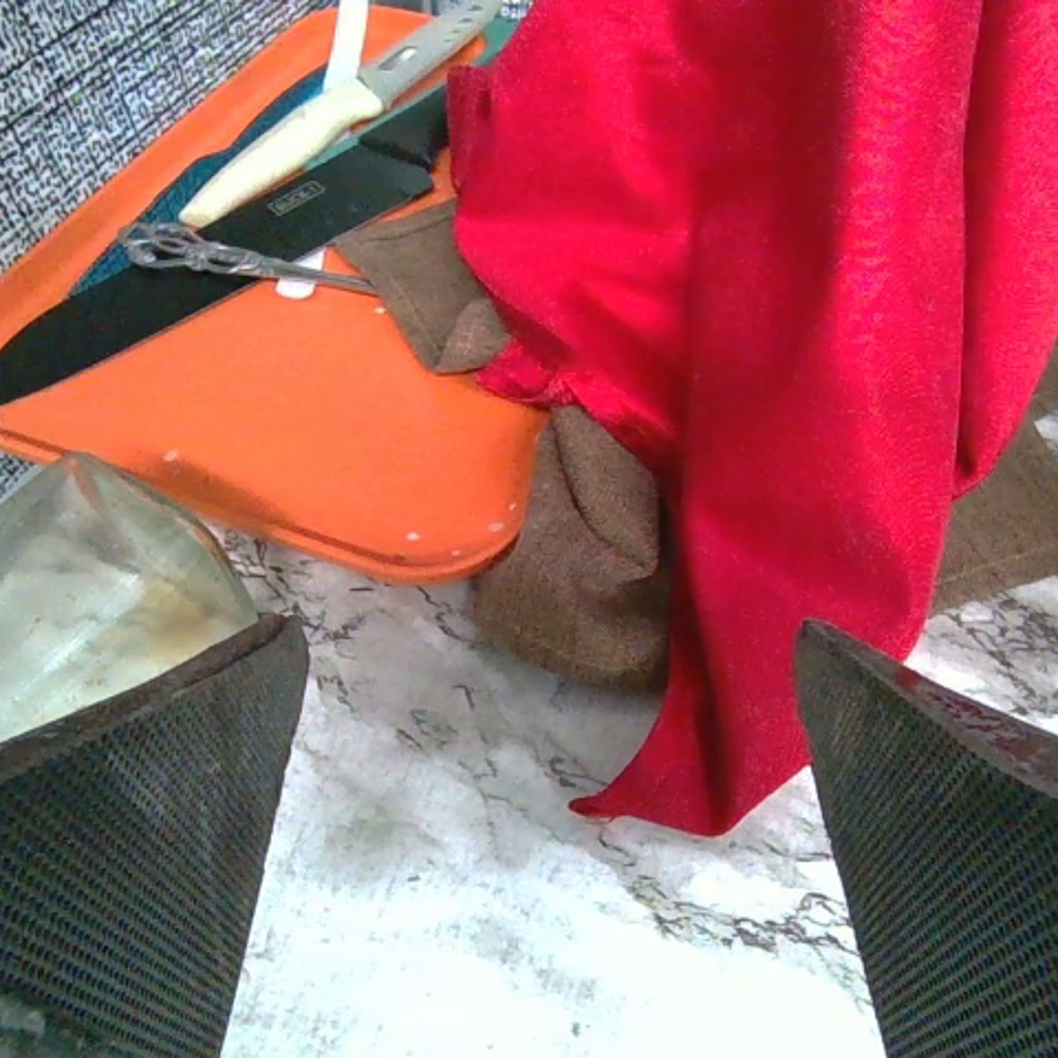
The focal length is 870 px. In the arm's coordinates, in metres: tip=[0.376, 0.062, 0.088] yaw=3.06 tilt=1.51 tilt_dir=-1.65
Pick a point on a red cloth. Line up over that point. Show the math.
Red cloth: at (772, 232)
Where the gripper would land: (521, 800)
Offset right in the picture ≈ 0.056 m
Offset up in the picture ≈ 0.102 m
Picture right, in the arm's axes = (cos(yaw), sin(yaw)) = (cos(3.06), sin(3.06)) = (-0.997, 0.082)
Picture up, in the arm's axes = (-sin(yaw), cos(yaw)) = (-0.082, -0.997)
Move = offset right · picture right + offset up · picture up = 0.056 · (-0.997, 0.082) + 0.102 · (-0.082, -0.997) = (-0.064, -0.097) m
Target = tip + move = (0.376, 0.062) + (-0.064, -0.097) = (0.312, -0.035) m
Length of the move = √((-0.064)² + (-0.097)²) = 0.116 m
Lined up before moving (within 0.02 m)? 0.116 ≥ 0.02, so no
